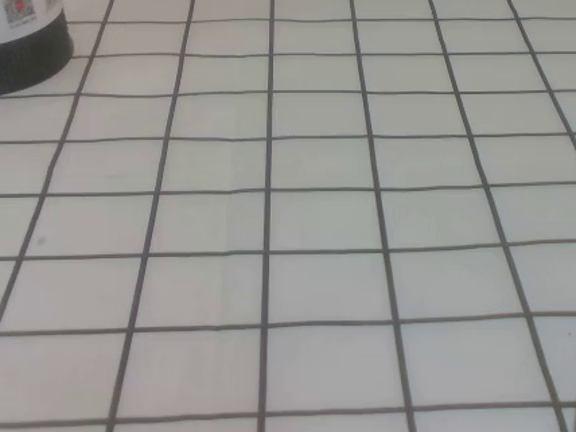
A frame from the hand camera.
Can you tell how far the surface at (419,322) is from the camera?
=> 291 millimeters
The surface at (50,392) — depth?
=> 273 millimeters
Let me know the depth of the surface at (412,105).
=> 401 millimeters
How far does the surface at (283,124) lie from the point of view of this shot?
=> 391 millimeters
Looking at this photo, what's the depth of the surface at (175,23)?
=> 471 millimeters
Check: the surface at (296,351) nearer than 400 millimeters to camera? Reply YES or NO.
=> YES
